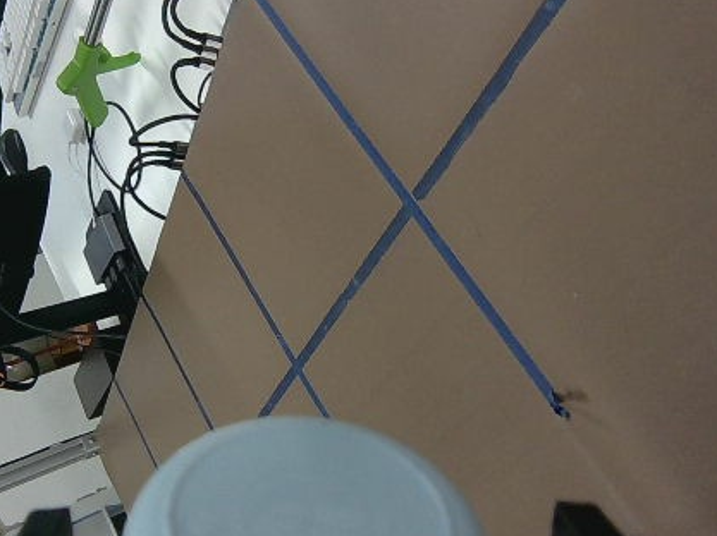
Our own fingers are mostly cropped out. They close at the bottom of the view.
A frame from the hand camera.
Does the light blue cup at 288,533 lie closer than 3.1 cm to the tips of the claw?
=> No
